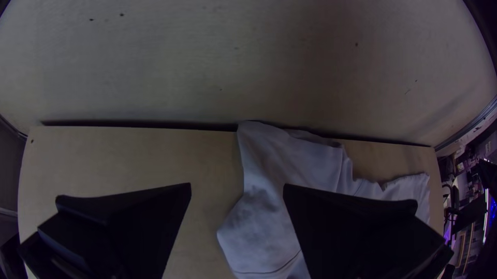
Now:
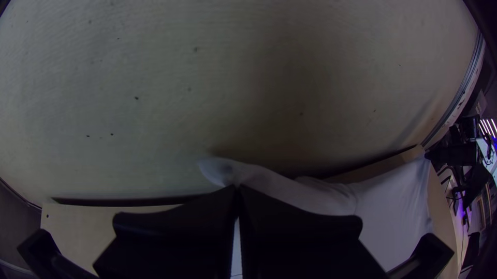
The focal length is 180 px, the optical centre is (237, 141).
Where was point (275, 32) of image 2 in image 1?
out of view
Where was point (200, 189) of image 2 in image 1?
[214, 114]
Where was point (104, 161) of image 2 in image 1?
[103, 58]
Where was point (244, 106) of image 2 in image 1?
[303, 5]
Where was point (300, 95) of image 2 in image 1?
[361, 19]
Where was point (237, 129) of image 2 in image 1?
[285, 34]
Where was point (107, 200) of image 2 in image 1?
[99, 120]
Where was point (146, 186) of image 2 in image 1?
[149, 100]
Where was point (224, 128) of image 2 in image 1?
[270, 27]
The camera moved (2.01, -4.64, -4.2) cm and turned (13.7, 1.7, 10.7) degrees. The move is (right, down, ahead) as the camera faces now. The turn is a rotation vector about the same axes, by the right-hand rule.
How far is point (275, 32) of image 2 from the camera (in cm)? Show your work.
Same point in image 1: out of view, so can't triangulate
Depth: about 10.7 cm
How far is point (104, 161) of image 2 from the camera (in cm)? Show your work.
Same point in image 1: (103, 58)
Lens distortion: too large to triangulate
Depth: about 16.4 cm
